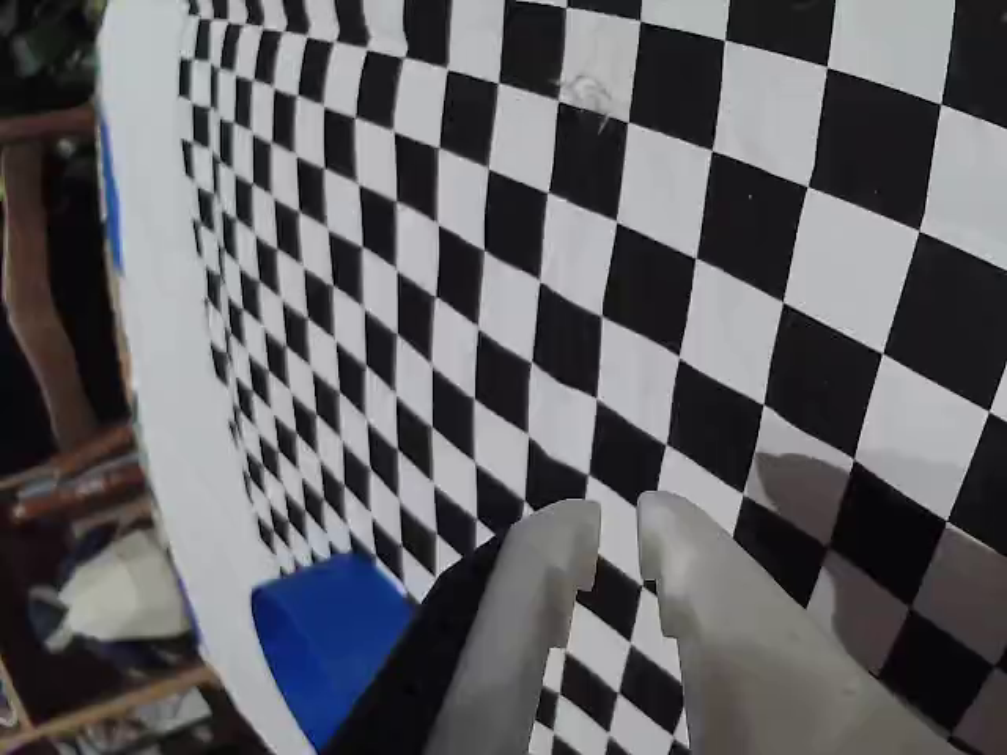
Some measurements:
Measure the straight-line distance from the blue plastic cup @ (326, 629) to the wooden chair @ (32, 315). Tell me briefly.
Looks like 24.8 inches.
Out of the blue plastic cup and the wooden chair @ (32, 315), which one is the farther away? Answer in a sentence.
The wooden chair is deeper.
